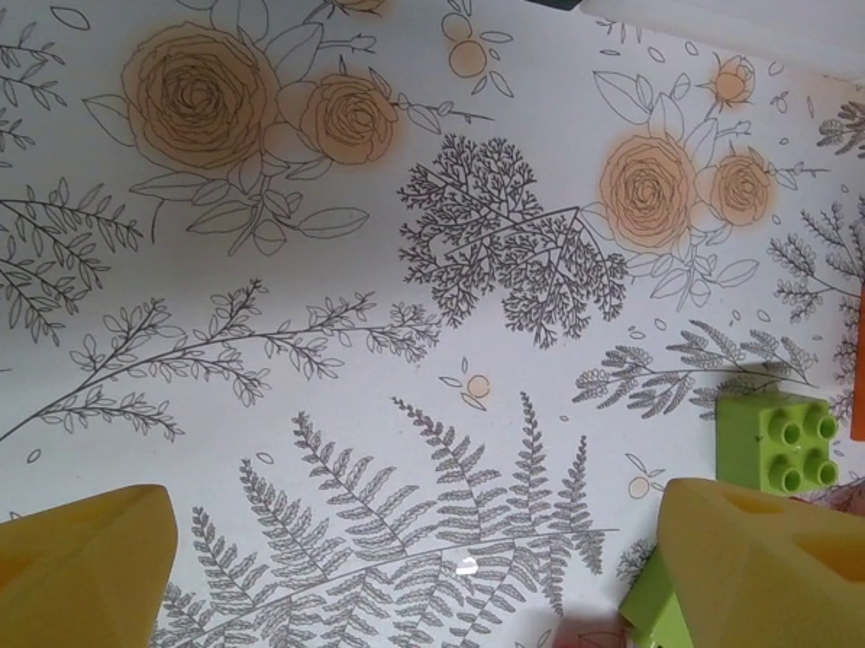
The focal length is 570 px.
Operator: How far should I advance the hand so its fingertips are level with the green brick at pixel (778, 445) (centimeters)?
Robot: 8.2 centimeters
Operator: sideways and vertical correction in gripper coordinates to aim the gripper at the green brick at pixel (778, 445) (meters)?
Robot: right: 0.126 meters and down: 0.056 meters
